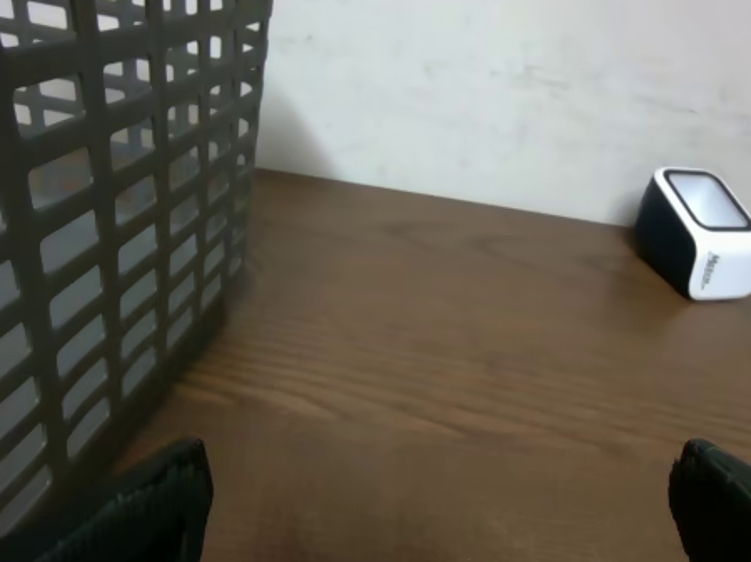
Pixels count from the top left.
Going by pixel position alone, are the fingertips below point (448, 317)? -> Yes.
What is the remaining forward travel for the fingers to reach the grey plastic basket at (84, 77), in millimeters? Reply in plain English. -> Along the gripper's pointing direction, the grey plastic basket at (84, 77) lies ahead of the fingertips by 100 mm.
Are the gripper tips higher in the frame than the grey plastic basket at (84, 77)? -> No.
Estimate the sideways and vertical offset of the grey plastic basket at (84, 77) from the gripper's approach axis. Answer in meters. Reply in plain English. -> To center the grey plastic basket at (84, 77) on the tool axis, the gripper moves 0.105 m to the left and 0.055 m up.
